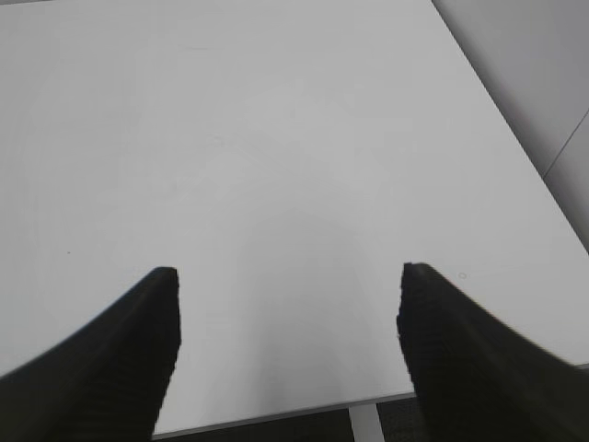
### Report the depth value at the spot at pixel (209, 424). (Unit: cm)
32.4

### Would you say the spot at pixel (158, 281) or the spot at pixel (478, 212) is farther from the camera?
spot at pixel (478, 212)

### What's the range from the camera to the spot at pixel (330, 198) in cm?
44.2

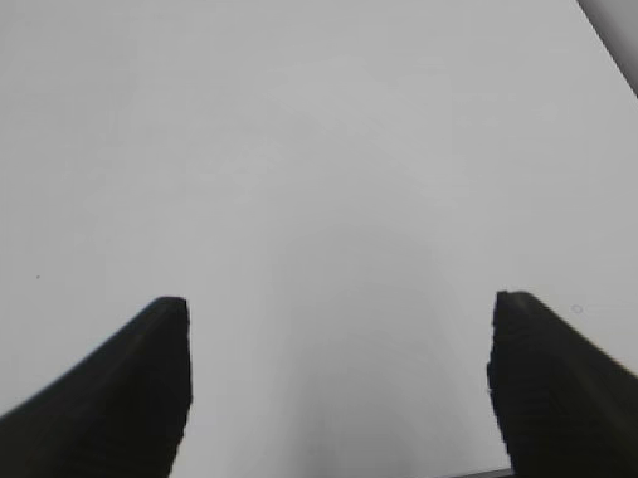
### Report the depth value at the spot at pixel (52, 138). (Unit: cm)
48.3

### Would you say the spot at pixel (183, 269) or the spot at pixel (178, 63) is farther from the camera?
spot at pixel (178, 63)

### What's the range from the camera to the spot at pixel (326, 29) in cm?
54.8

